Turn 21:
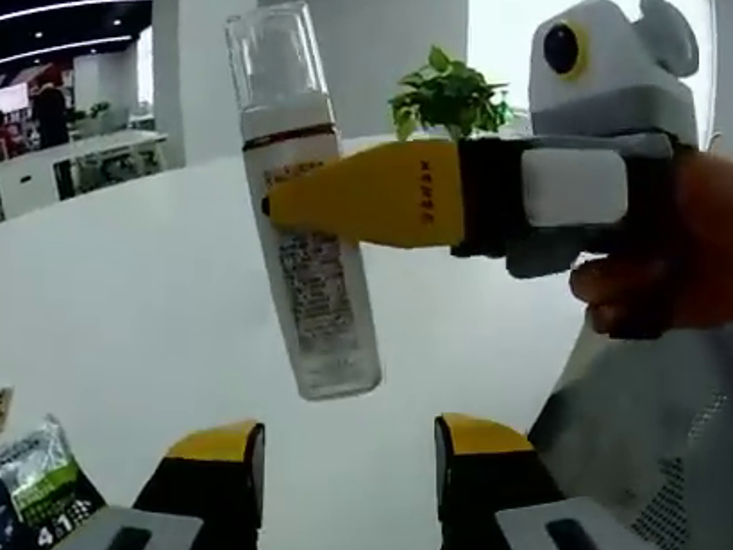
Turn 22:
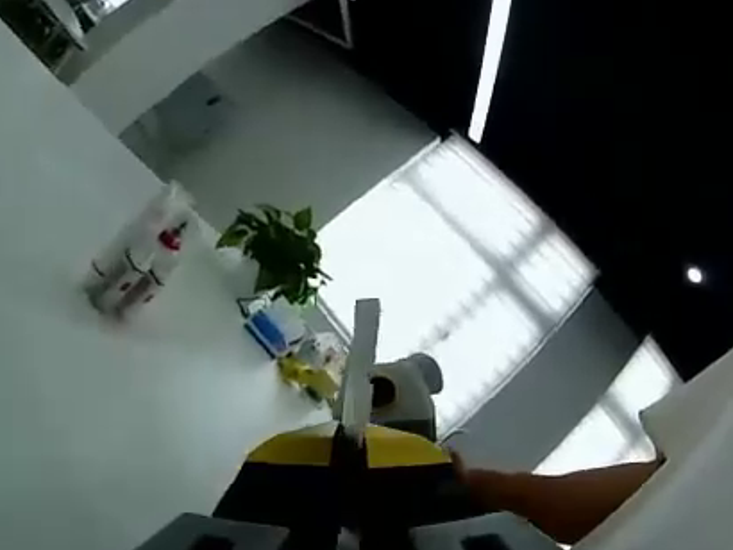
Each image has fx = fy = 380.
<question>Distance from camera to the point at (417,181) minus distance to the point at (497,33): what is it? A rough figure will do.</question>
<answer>~133 cm.</answer>
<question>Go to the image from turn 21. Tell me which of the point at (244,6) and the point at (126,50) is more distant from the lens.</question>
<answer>The point at (126,50).</answer>
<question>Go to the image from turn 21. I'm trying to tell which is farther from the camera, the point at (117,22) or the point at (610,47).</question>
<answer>The point at (117,22).</answer>
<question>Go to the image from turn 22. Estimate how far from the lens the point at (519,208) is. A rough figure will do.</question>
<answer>~288 cm.</answer>
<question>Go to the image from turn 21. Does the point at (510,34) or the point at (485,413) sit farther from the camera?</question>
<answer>The point at (510,34).</answer>
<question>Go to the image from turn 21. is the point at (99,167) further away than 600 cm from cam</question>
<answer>No.</answer>
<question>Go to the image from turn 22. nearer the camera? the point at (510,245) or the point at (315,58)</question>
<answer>The point at (510,245).</answer>
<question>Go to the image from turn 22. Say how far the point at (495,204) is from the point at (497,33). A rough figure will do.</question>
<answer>~148 cm.</answer>
